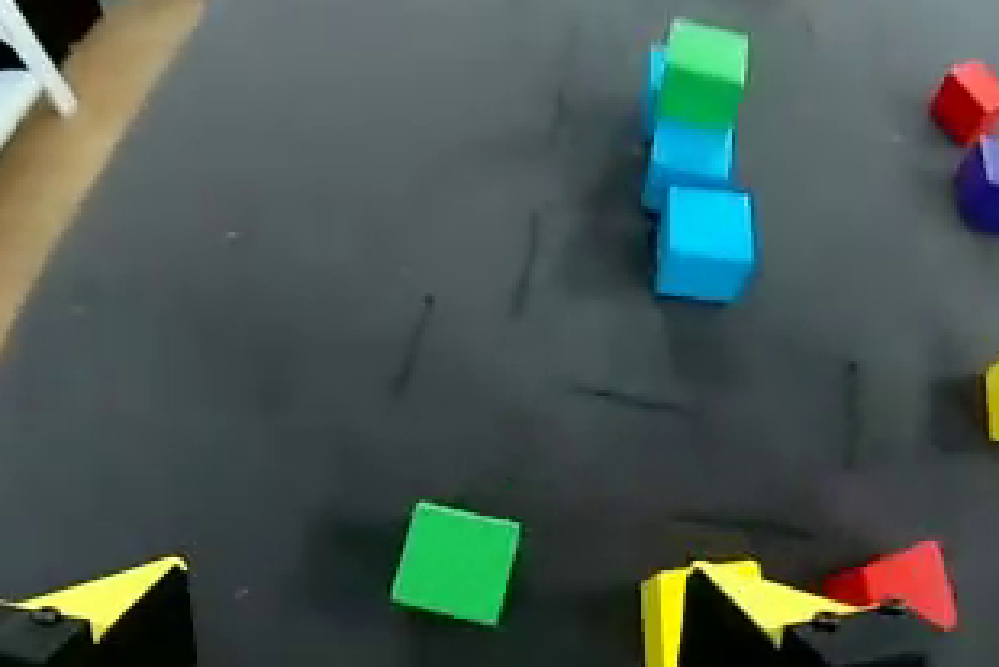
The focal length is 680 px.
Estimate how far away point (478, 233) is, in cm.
26.3
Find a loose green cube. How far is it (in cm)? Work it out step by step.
Position in the image: (455, 562)
Edges: (402, 551), (512, 576)
Size in the image = sqrt((512 - 402)^2 + (576 - 551)^2) = 113 px
Physical size: about 3.1 cm
Depth = focal length * physical size / size in the image = 680 * 3.1 / 113 = 18.7 cm
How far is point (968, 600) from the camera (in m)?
0.171
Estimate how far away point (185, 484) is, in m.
0.225
